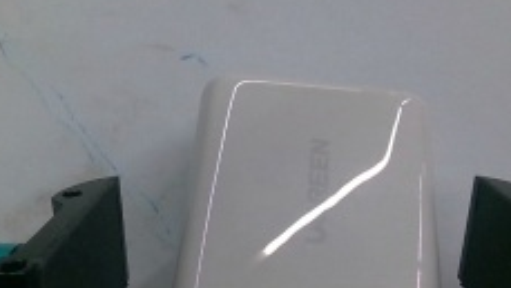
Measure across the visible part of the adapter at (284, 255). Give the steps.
Actual size ~ 4.5 cm
Edges: (181, 246), (436, 270)
Size in the image = sqrt((436 - 181)**2 + (270 - 246)**2) = 256 px
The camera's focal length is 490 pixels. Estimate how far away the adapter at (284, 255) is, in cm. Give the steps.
Depth = focal length * actual size / size in the image = 490 * 4.5 / 256 = 8.6 cm
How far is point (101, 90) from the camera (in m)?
0.125
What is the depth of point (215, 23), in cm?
13.6
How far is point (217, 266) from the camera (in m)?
0.082
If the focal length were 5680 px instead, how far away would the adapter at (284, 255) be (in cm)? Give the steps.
Depth = focal length * actual size / size in the image = 5680 * 4.5 / 256 = 99.8 cm
